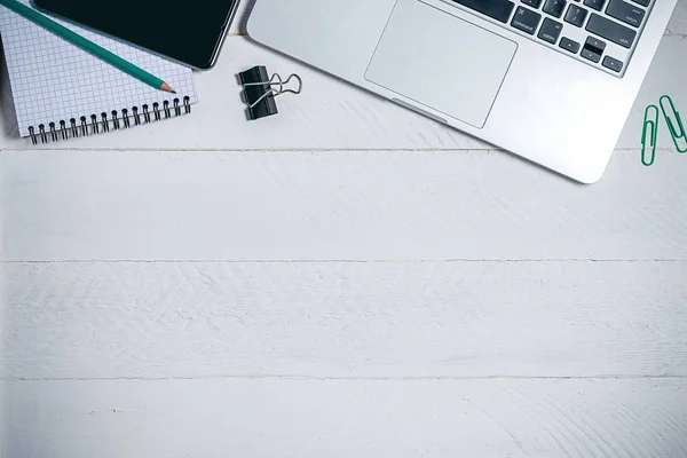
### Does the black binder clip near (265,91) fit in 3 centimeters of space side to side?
No.

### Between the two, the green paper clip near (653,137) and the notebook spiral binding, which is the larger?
The notebook spiral binding, at its longest.

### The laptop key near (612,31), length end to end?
It measures roughly 4 centimeters.

